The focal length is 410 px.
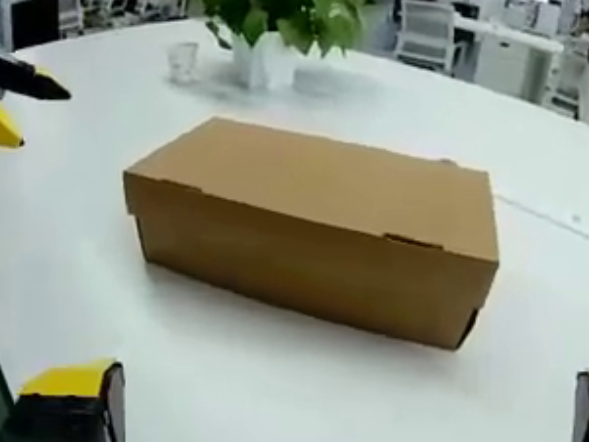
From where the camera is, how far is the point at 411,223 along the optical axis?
0.926ft

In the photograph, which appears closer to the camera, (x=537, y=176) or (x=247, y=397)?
(x=247, y=397)

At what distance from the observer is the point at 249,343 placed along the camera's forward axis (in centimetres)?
30.8

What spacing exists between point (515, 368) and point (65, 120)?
2.535 ft

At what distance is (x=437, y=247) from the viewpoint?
0.850 feet

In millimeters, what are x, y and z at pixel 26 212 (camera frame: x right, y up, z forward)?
(-327, 2, 427)

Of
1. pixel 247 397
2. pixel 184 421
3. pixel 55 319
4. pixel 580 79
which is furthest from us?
pixel 580 79

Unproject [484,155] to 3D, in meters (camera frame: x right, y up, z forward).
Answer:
(0.314, 0.106, 0.631)

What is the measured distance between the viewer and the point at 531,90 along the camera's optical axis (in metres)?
2.825

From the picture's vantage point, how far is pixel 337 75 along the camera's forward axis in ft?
3.259

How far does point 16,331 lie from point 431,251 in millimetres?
337

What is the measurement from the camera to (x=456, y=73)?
3201 millimetres

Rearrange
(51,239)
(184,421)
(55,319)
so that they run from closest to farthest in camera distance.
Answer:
(184,421)
(55,319)
(51,239)

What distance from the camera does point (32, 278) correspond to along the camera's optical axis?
33.9 centimetres

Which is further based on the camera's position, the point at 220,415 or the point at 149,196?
the point at 149,196

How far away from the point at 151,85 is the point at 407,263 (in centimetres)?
78.5

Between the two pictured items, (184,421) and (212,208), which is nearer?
(184,421)

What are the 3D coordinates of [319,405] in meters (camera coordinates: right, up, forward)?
(0.014, -0.127, 0.264)

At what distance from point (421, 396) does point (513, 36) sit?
3.212 m

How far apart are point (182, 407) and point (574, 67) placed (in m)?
3.183

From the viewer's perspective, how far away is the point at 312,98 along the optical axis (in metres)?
0.813

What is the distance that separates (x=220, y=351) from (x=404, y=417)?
14.1 centimetres

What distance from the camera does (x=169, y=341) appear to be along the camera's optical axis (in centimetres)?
30.3
